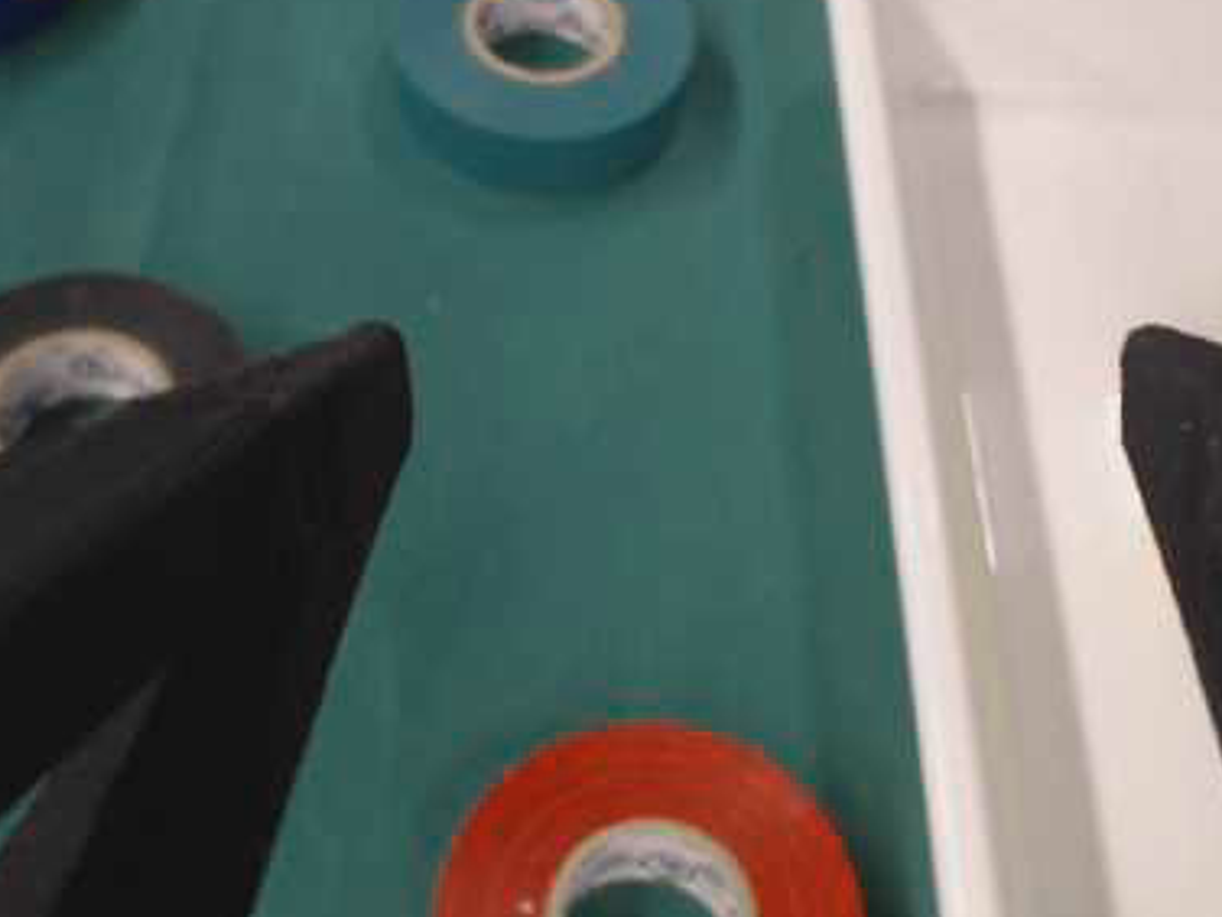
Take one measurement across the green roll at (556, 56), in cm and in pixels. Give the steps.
Physical size ≈ 6.6 cm
Edge pixels: (398, 56), (693, 56)
Size in pixels = 693 − 398 = 295 px
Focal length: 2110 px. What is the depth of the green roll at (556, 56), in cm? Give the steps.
Depth = focal length × physical size ÷ size in pixels = 2110 × 6.6 ÷ 295 = 47.2 cm
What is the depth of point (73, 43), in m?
0.476
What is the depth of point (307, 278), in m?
0.446
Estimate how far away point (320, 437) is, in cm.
13.4
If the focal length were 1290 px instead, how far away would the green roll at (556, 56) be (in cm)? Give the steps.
Depth = focal length × physical size ÷ size in pixels = 1290 × 6.6 ÷ 295 = 28.9 cm
